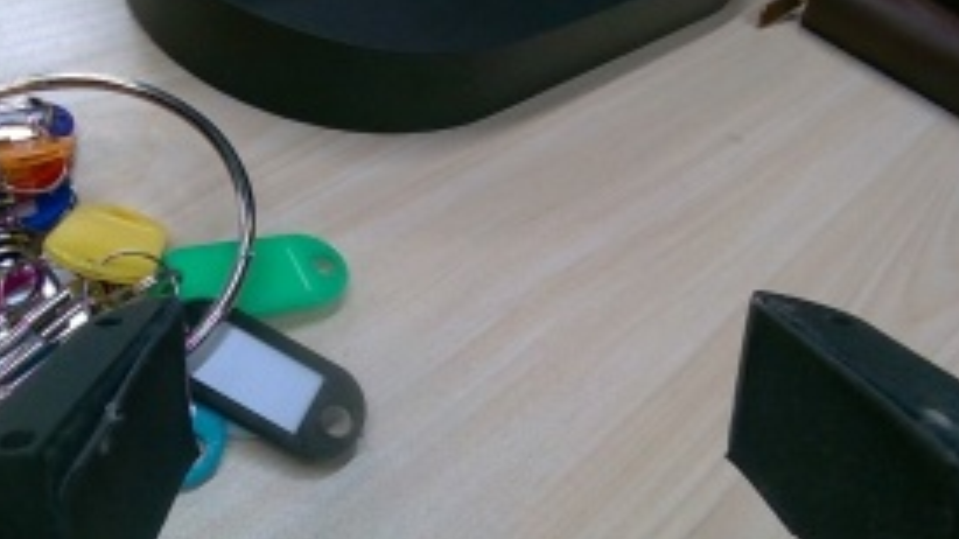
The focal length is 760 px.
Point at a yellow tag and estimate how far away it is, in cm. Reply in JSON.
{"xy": [106, 243], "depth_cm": 16.4}
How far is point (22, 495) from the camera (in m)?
0.06
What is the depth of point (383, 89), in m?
0.21
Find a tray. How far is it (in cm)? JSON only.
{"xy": [379, 1], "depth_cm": 26.9}
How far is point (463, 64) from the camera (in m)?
0.21
